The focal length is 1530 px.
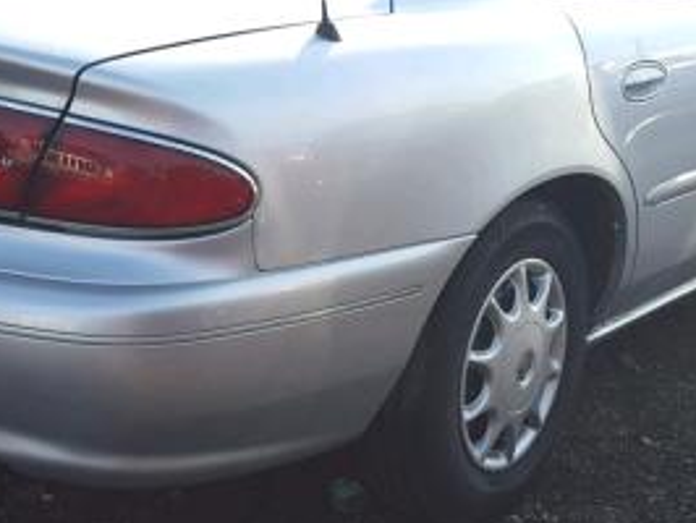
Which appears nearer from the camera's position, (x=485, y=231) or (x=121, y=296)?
(x=121, y=296)

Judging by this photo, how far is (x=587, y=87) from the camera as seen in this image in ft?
10.2

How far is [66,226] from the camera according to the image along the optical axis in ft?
7.69

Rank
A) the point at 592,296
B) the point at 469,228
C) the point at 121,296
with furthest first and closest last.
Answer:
1. the point at 592,296
2. the point at 469,228
3. the point at 121,296

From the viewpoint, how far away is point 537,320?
3170 millimetres

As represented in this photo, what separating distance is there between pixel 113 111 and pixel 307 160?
327 millimetres

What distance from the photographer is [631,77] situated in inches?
128

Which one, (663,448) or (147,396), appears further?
(663,448)

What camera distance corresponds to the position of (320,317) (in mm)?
2520

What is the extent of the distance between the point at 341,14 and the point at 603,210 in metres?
0.93

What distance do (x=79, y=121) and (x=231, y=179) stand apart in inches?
9.8

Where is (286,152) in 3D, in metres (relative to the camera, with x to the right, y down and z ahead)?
(-0.10, -0.17, 2.42)

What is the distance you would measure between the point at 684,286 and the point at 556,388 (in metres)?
0.72

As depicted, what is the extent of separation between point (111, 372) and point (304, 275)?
0.37 meters

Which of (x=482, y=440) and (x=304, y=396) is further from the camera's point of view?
(x=482, y=440)

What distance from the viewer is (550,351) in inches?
128

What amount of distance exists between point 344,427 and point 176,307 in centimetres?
53

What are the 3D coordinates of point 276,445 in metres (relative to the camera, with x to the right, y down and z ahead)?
(-0.12, 0.31, 2.60)

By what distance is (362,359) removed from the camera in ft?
8.69

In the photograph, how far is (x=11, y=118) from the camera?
2355 mm

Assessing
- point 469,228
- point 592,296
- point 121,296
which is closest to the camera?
point 121,296

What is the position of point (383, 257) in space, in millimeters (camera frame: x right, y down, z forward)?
(60, -7, 2624)

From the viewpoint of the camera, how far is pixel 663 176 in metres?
3.44
